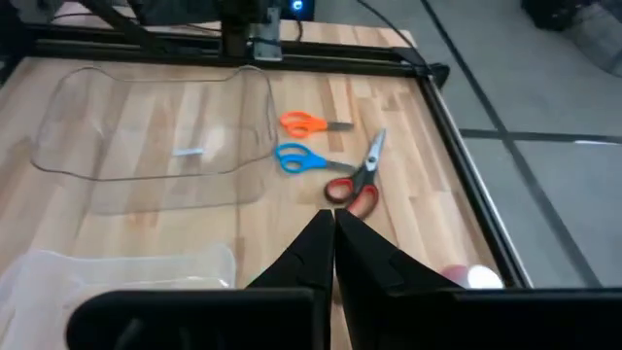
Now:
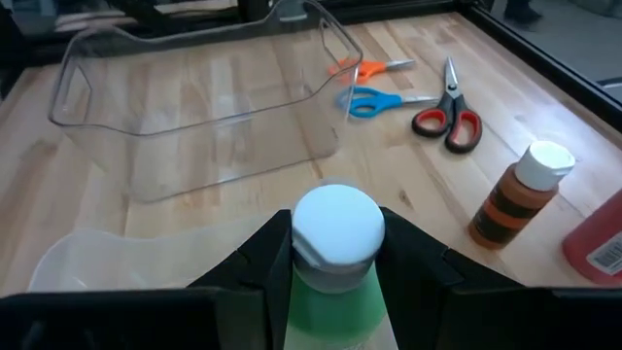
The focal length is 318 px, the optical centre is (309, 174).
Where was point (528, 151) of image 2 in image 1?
hidden
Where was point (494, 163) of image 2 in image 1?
hidden
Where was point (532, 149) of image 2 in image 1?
hidden
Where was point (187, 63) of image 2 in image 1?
[164, 84]
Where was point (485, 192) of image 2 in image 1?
hidden
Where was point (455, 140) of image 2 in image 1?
[351, 210]
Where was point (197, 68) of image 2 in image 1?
[172, 91]
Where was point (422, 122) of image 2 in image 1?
[332, 189]
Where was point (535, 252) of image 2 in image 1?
hidden
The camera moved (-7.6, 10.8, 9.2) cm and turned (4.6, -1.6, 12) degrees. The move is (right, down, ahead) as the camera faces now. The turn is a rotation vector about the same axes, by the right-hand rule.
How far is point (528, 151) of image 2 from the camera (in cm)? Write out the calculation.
In image 1: hidden, so can't triangulate
Estimated depth ≈ 20.7 cm
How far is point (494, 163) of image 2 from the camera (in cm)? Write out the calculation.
In image 1: hidden, so can't triangulate
Estimated depth ≈ 33.0 cm
